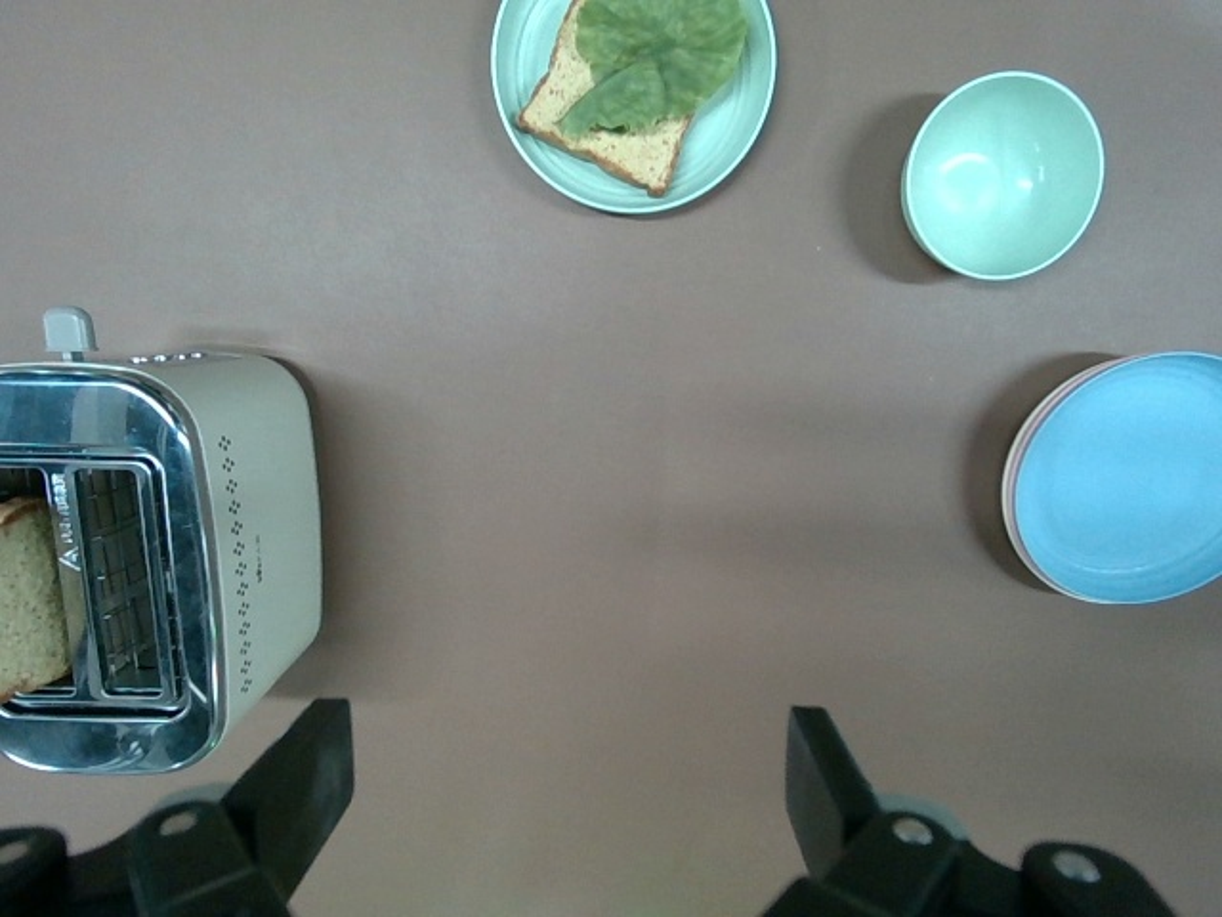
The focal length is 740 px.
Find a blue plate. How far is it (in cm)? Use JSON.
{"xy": [1114, 469], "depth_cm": 57.7}
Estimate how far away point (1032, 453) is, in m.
0.570
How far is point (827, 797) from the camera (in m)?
0.119
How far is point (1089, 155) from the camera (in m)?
0.505
